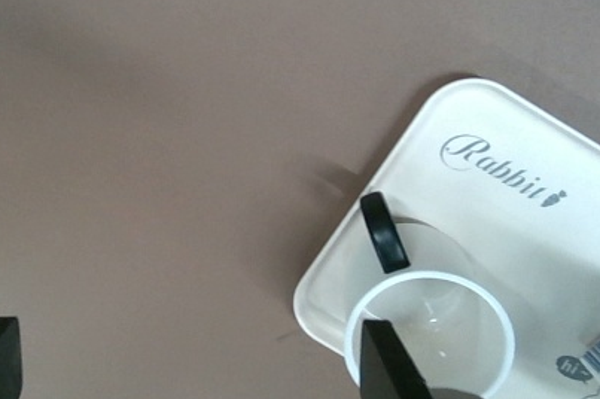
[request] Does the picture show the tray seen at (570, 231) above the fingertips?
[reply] yes
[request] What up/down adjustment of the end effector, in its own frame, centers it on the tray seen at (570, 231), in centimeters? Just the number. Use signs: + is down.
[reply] 2.5
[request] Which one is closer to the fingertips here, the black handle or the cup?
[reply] black handle
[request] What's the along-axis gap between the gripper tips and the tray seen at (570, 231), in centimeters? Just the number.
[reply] 22.5
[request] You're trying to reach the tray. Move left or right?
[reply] right
